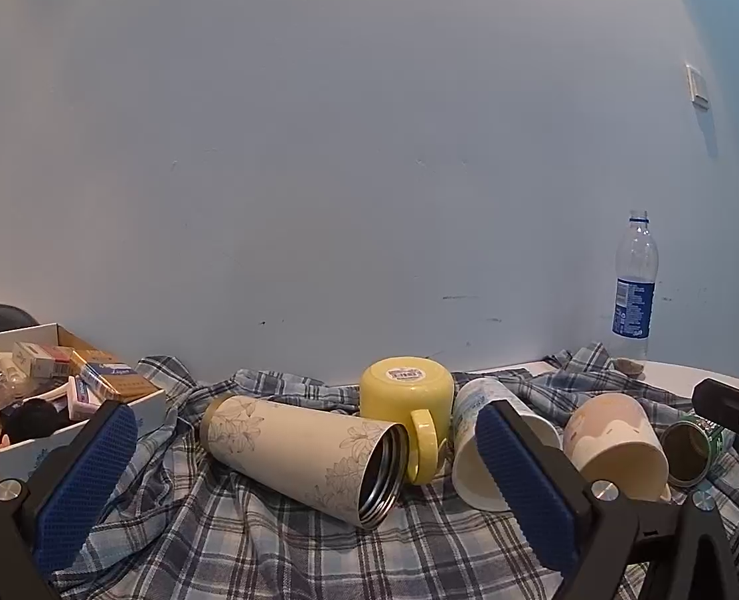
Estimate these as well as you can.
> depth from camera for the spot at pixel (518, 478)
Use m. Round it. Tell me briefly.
0.09 m or so.
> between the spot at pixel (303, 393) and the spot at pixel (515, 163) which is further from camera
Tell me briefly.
Looks like the spot at pixel (515, 163).
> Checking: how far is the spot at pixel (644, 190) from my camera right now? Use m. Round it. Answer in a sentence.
I'd say 0.62 m.
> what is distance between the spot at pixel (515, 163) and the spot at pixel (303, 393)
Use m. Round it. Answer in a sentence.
It comes to 0.43 m.
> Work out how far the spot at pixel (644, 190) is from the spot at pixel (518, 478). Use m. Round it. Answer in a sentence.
I get 0.76 m.
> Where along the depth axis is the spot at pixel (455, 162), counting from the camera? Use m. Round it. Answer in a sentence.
It's about 0.52 m away.
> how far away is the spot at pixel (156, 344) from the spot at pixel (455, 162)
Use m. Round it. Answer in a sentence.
That's roughly 0.46 m.
